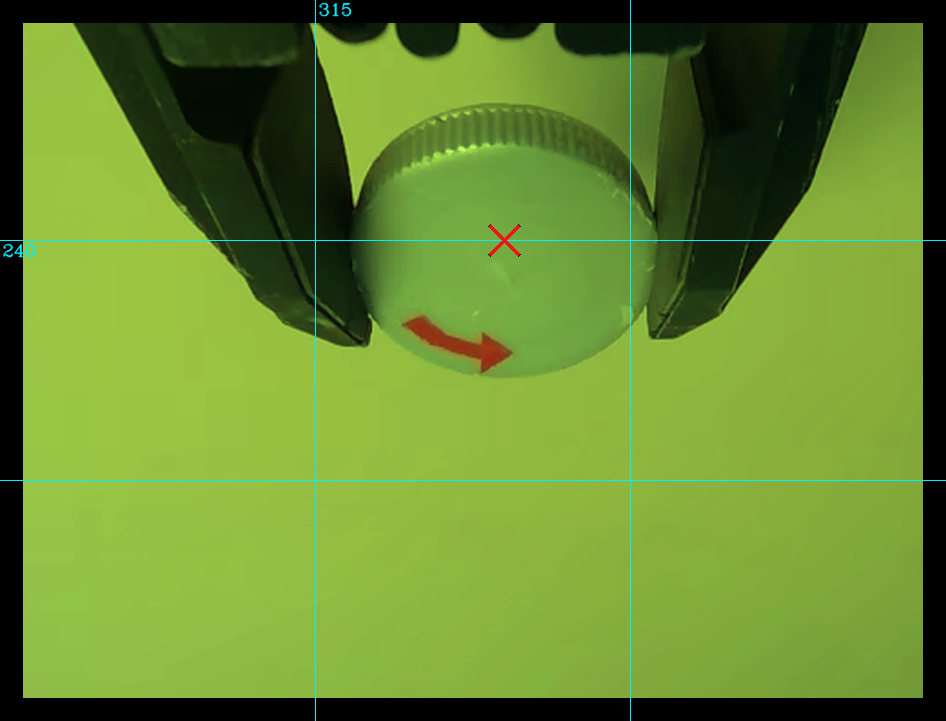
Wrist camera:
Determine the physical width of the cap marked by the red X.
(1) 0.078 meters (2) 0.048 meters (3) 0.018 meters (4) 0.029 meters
(2) 0.048 meters
